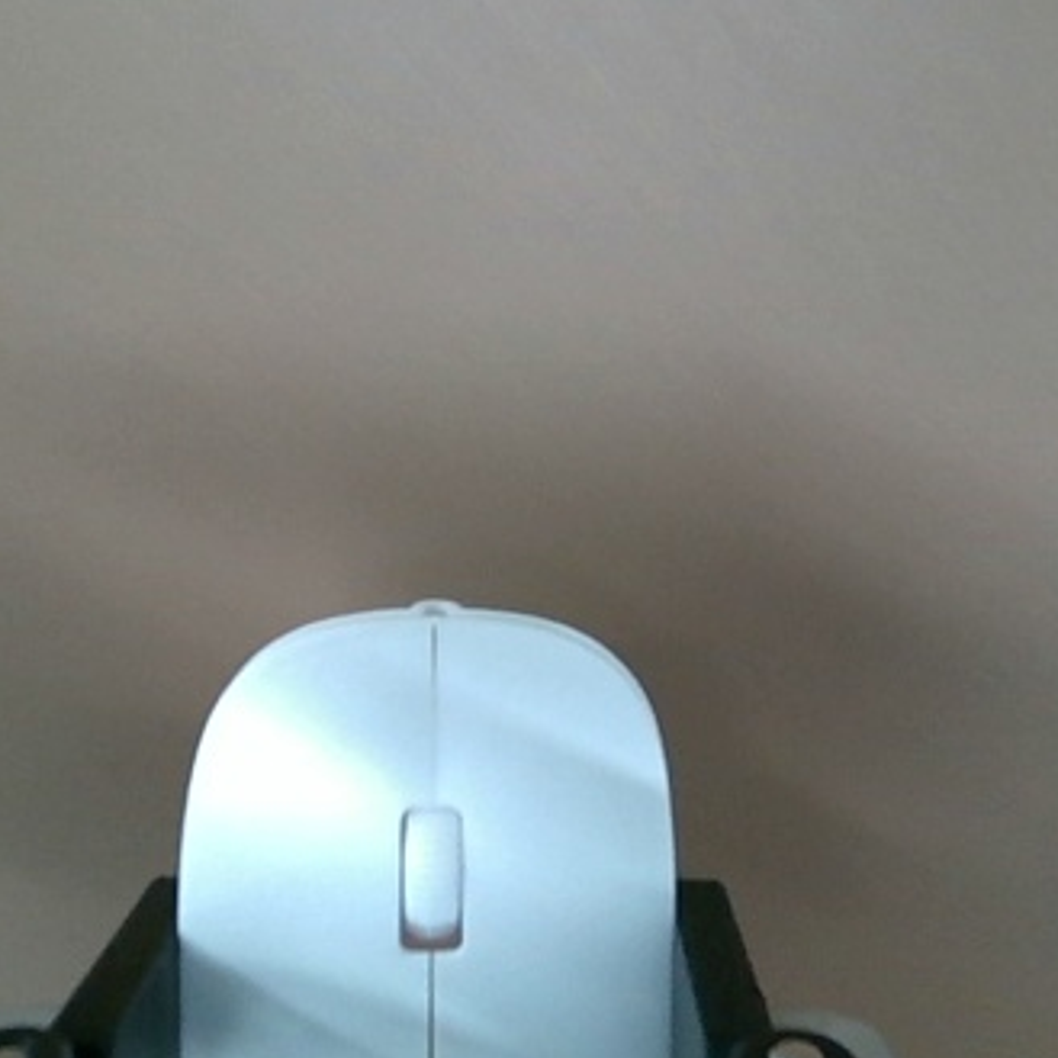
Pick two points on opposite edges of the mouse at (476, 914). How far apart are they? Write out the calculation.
Physical size ≈ 5.8 cm
Opposite edges: (178, 914), (673, 914)
Size in pixels = 673 − 178 = 495 px
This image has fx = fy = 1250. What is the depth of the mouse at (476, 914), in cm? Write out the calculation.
Depth = focal length × physical size ÷ size in pixels = 1250 × 5.8 ÷ 495 = 14.6 cm
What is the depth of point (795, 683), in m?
0.248
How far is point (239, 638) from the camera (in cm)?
25.7
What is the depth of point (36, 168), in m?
0.243
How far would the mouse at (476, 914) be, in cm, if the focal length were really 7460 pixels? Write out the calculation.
Depth = focal length × physical size ÷ size in pixels = 7460 × 5.8 ÷ 495 = 87.4 cm
